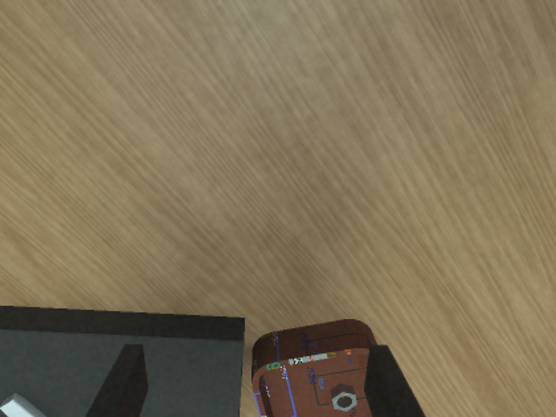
The range from the camera to the plug at x=27, y=415 is 9 in.
The distance separating the tray at x=310, y=403 and the box at x=61, y=376 is roughly 7 in.
The distance from the camera to pixel x=117, y=293 is 10 in.
Measured from the camera, the tray at x=310, y=403 sits behind pixel x=405, y=148 by 2 in.
The depth of the nut at x=344, y=401 is 11 in.
